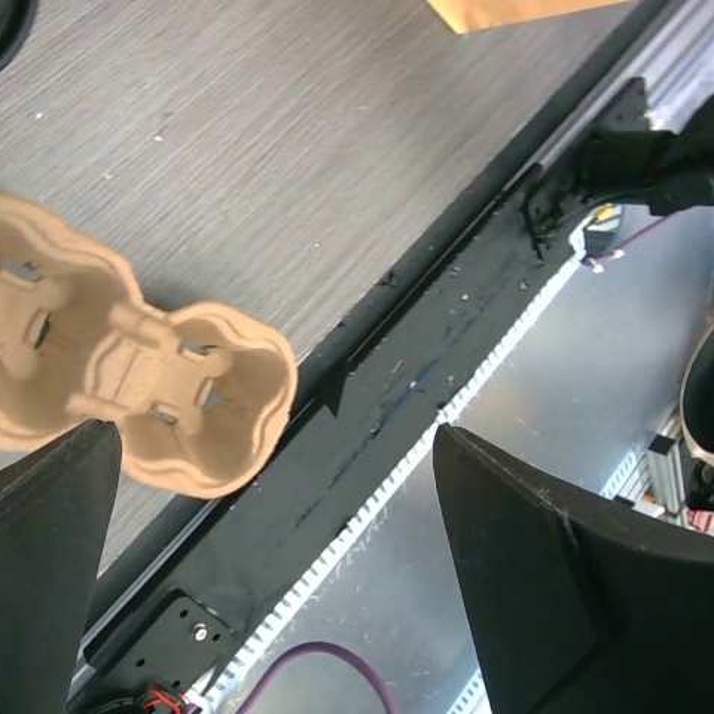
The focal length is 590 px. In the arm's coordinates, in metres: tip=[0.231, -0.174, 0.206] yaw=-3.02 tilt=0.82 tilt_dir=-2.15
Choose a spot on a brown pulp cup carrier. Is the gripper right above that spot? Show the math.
Brown pulp cup carrier: at (11, 327)
Where the gripper would land: (75, 314)
Gap right in the image ≈ -0.028 m
Gap up in the image ≈ -0.006 m
Image right, in the arm's axes = (cos(yaw), sin(yaw)) = (cos(-3.02), sin(-3.02)) = (-0.993, -0.121)
Image up, in the arm's axes = (-sin(yaw), cos(yaw)) = (0.121, -0.993)
Move = gap right × image right + gap up × image up = -0.028 × (-0.993, -0.121) + (-0.006) × (0.121, -0.993) = (0.027, 0.009) m
Goal = tip + move = (0.231, -0.174) + (0.027, 0.009) = (0.258, -0.165) m
Distance to move = √(0.027² + 0.009²) = 0.028 m
Lined up (within 0.02 m)? 0.028 ≥ 0.02, so no
